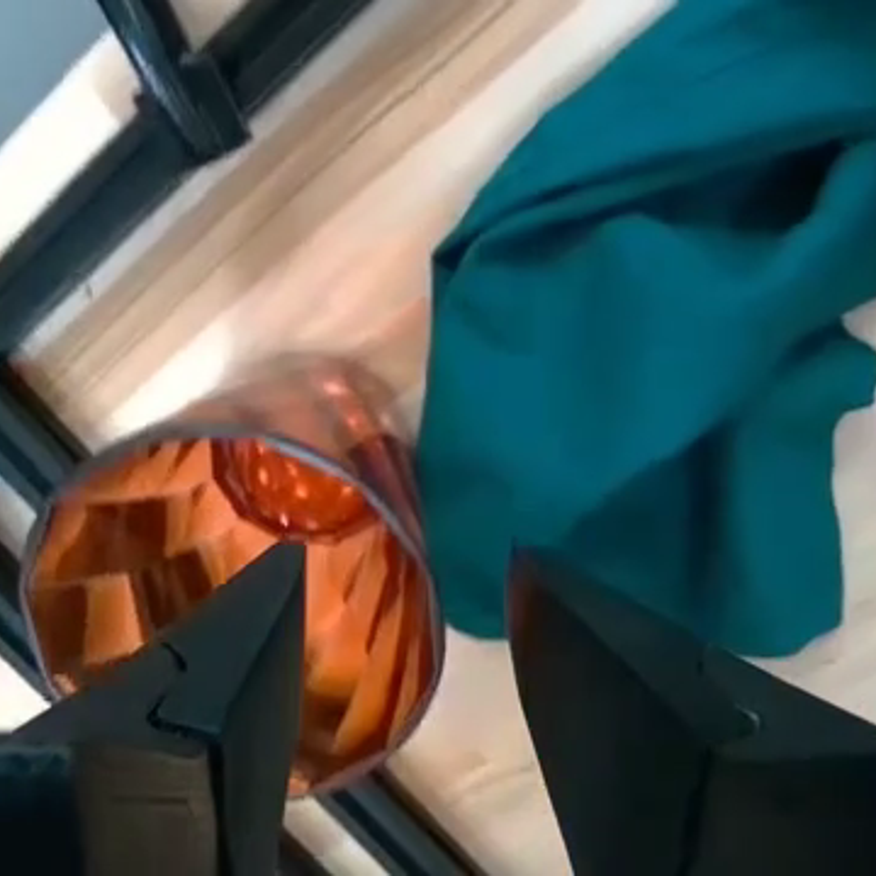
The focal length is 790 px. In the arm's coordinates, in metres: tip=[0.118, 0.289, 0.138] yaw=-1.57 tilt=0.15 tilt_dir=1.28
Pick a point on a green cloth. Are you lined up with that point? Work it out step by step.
Green cloth: at (821, 154)
Spot straight below the gripper: (447, 392)
Error right in the image ~ 0.089 m
Error up in the image ~ 0.061 m
Image right, in the arm's axes = (cos(yaw), sin(yaw)) = (cos(-1.57), sin(-1.57)) = (0.001, -1.000)
Image up, in the arm's axes = (-sin(yaw), cos(yaw)) = (1.000, 0.001)
Move = error right * image right + error up * image up = 0.089 * (0.001, -1.000) + 0.061 * (1.000, 0.001) = (0.061, -0.089) m
Target = tip + move = (0.118, 0.289) + (0.061, -0.089) = (0.179, 0.200) m
Distance to move = sqrt(0.061**2 + (-0.089)**2) = 0.108 m
Lined up (within 0.02 m)? 0.108 >= 0.02, so no
